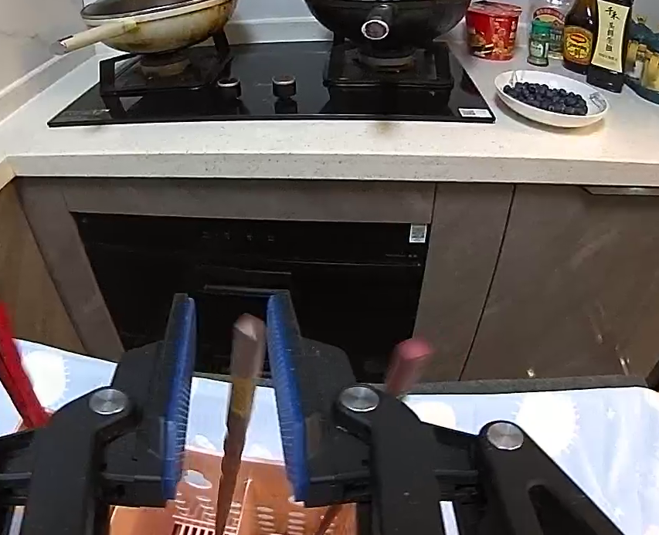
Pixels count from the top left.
**Question:** Compared with the light cloth near (575, 445), is the oven near (250, 268) farther from the camera?
[1] Yes
[2] No
**Answer:** [1]

**Question:** I need to know which is nearer the camera, the spot at (60, 133) or the spot at (195, 421).
[1] the spot at (60, 133)
[2] the spot at (195, 421)
**Answer:** [2]

**Question:** What's the depth of the spot at (269, 282) in this frame?
[1] 0.804 m
[2] 1.388 m
**Answer:** [1]

**Question:** the depth at the spot at (327, 226)?
[1] 0.717 m
[2] 0.406 m
**Answer:** [1]

**Question:** please estimate depth for the spot at (321, 220)
[1] 0.704 m
[2] 0.353 m
**Answer:** [1]

**Question:** Which sits closer to the camera, the spot at (171, 365) or the spot at (103, 95), in this frame?
[1] the spot at (103, 95)
[2] the spot at (171, 365)
**Answer:** [2]

